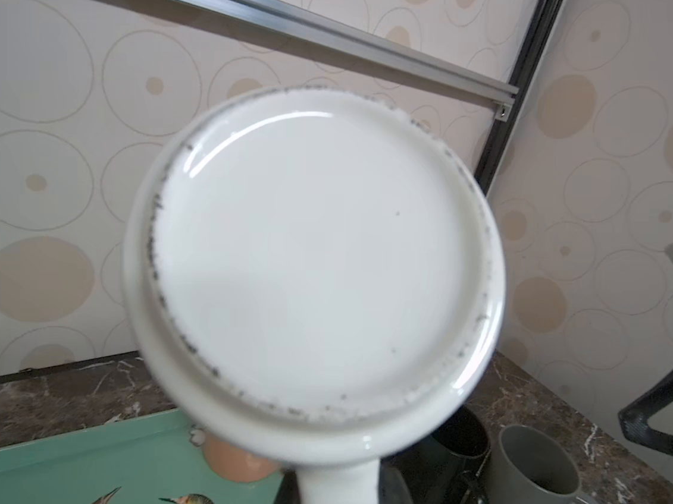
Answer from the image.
How far away does the surface at [652, 400] sit from the point where this was shot?
About 233 millimetres from the camera.

How far does the camera sit from the surface at [647, 468]?
584 millimetres or so.

Checking: how far is the surface at [535, 13] from the surface at [212, 50]?
My estimate is 611 millimetres.

Which object, the surface at [118, 406] or the surface at [322, 66], has more distance to the camera?
Probably the surface at [322, 66].

From this vantage point, how far off is the surface at [535, 13]?
About 749 millimetres from the camera.

Camera distance of the surface at [212, 50]?
Its depth is about 475 millimetres.

Looking at this photo, what's the depth of the surface at [235, 82]?
It's 505 millimetres away.

